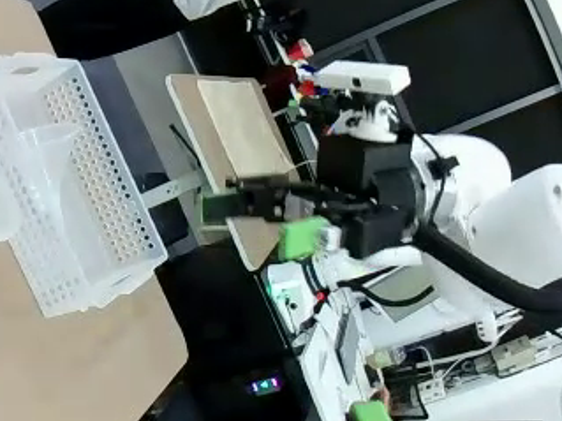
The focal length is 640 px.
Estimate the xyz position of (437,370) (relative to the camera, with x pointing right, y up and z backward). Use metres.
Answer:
(1.246, -1.217, -4.767)

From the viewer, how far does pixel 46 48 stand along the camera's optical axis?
87.8cm

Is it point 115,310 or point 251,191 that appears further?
point 115,310

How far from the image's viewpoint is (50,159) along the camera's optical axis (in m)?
0.76

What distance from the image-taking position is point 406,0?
179.75 inches

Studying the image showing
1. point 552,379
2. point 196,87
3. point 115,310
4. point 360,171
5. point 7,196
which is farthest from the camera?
point 552,379

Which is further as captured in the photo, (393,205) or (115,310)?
(115,310)

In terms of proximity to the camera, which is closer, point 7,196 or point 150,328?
point 7,196

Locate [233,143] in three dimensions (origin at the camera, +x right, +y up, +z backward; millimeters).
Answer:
(-149, 215, -2036)

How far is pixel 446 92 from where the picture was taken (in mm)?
4686

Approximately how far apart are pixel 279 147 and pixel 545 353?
10.402 feet

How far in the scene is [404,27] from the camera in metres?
4.61

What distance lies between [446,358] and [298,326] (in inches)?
120.40

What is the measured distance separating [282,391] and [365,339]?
42.9cm

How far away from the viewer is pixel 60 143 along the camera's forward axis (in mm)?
800

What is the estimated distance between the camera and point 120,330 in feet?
2.54

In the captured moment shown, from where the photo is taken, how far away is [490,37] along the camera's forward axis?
4.54 meters

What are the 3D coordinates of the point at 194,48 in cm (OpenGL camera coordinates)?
(-63.3, 124.4, -474.1)

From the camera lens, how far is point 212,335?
6.695 feet

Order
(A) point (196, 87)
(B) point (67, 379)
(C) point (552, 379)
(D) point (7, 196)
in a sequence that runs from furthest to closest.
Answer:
(C) point (552, 379)
(A) point (196, 87)
(B) point (67, 379)
(D) point (7, 196)

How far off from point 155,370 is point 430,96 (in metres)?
4.25

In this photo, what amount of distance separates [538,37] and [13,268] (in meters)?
4.67

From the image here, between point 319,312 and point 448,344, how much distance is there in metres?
2.89
